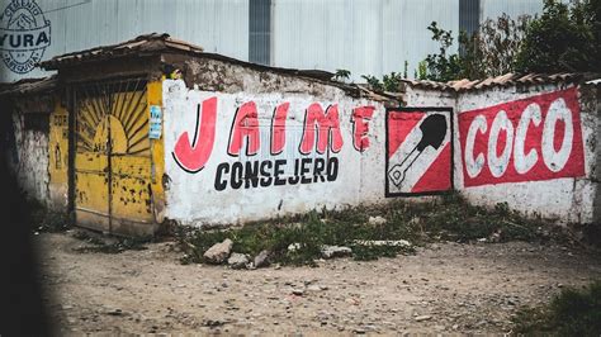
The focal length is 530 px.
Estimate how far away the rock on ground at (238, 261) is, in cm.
663.9
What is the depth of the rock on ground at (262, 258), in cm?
656.1
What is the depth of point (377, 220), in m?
9.004
